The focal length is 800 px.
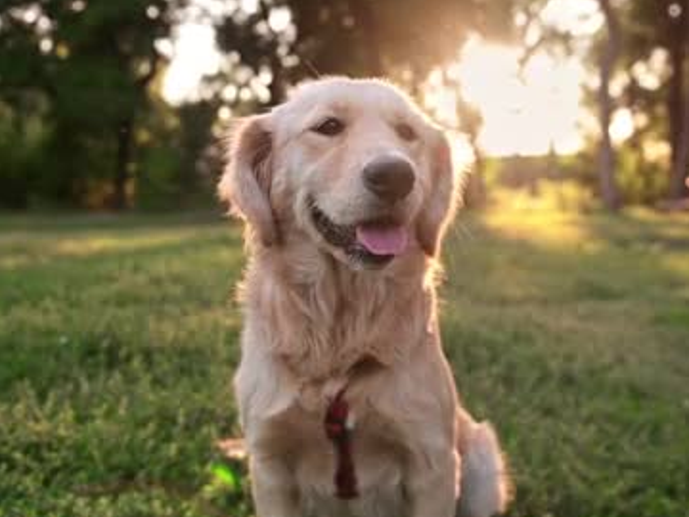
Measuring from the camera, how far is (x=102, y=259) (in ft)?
28.3

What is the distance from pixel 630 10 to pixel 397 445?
29.0 metres

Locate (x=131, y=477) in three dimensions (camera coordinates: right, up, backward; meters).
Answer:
(-0.86, -0.88, -3.21)

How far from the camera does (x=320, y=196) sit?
8.30ft

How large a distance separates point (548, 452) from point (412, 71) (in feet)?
84.8

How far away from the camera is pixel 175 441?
347 centimetres

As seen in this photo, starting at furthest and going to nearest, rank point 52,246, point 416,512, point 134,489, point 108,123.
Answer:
point 108,123, point 52,246, point 134,489, point 416,512

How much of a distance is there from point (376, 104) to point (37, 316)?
10.5 feet

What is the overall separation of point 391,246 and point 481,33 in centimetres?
2687

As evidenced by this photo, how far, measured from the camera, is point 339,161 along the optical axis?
2.52 meters

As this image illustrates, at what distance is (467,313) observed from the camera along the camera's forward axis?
6338 mm

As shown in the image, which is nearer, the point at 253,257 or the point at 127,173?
the point at 253,257

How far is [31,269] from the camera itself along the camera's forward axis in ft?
24.9

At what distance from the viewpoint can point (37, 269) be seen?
7.59 metres

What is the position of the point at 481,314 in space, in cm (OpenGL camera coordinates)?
(107, -44, -628)

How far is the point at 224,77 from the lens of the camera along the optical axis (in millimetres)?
30063

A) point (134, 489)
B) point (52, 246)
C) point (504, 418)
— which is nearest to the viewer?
point (134, 489)

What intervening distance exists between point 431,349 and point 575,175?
134 ft

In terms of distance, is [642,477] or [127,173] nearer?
[642,477]

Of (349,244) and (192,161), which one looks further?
(192,161)

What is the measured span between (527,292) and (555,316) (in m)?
1.27

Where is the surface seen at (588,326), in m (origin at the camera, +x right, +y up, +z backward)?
(1.92, -0.53, -6.32)

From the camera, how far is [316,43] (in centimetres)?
2780
